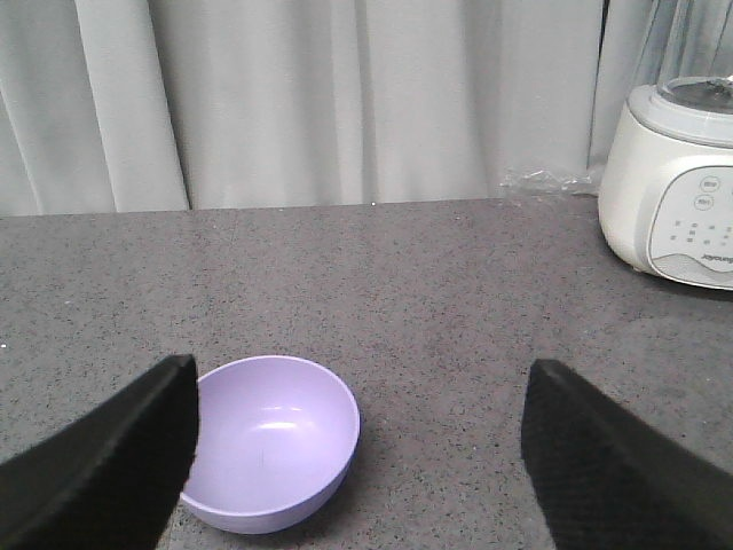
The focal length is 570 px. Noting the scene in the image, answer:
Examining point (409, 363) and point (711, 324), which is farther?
point (711, 324)

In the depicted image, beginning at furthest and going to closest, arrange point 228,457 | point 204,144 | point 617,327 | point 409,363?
point 204,144, point 617,327, point 409,363, point 228,457

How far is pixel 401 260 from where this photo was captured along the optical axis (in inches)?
25.97

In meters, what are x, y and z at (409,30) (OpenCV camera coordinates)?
(0.052, -0.276, 0.692)

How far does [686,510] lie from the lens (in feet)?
0.218

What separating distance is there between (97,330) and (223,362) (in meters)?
0.137

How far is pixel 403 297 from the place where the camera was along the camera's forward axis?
0.599 m

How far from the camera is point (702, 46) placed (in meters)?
0.711

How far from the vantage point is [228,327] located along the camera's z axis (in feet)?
1.824

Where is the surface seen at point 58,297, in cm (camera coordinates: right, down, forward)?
(-32.2, 4.3, 59.5)

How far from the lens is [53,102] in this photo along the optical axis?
2.239 ft

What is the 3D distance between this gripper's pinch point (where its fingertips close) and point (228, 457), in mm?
337

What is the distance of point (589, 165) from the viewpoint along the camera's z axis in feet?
2.650

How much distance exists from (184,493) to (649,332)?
44.0cm

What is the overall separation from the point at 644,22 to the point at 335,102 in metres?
0.395

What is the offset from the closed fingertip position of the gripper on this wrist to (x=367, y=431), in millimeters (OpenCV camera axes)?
(0, 109, 328)

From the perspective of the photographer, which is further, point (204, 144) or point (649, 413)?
point (204, 144)

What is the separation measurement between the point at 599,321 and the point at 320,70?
1.439ft

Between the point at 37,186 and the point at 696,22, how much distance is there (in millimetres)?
851

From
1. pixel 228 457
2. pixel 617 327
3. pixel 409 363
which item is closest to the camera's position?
pixel 228 457

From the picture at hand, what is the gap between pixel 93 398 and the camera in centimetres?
47.6

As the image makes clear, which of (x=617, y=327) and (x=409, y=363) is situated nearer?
(x=409, y=363)

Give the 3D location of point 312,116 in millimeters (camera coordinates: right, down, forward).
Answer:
(-71, -182, 731)

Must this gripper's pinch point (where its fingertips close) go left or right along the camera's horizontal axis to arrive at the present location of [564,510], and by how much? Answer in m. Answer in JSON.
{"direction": "right", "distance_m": 0.034}

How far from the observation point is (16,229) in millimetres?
716

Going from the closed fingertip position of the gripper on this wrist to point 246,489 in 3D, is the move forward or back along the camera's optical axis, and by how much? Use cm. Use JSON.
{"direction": "forward", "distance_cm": 27.9}

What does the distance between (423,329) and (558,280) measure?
178 mm
